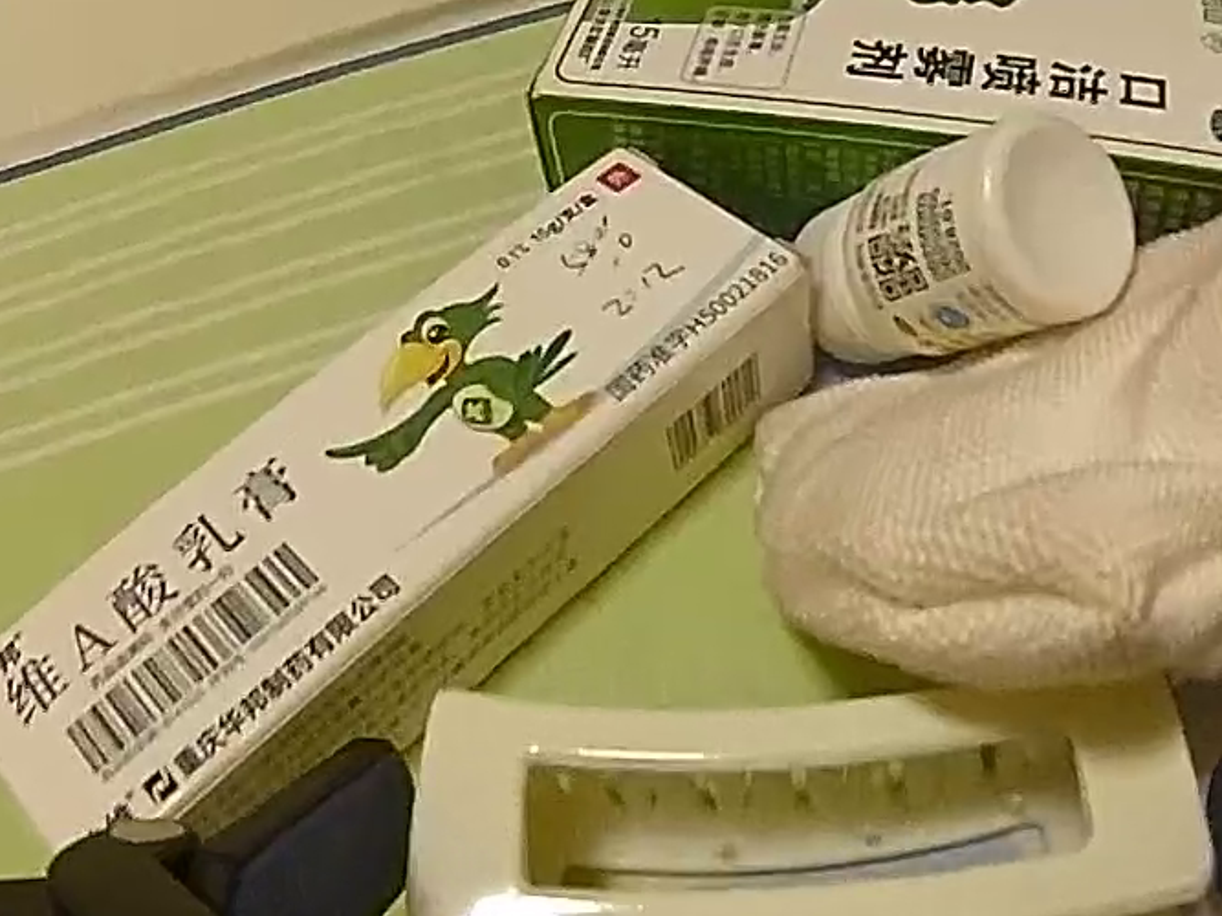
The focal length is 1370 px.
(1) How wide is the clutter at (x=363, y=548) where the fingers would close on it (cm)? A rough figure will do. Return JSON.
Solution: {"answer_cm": 5}
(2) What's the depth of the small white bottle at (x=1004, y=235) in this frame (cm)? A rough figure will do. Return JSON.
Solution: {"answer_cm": 17}
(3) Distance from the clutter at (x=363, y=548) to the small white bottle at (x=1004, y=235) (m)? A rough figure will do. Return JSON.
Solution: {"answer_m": 0.09}
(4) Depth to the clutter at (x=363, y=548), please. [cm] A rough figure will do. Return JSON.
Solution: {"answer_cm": 16}
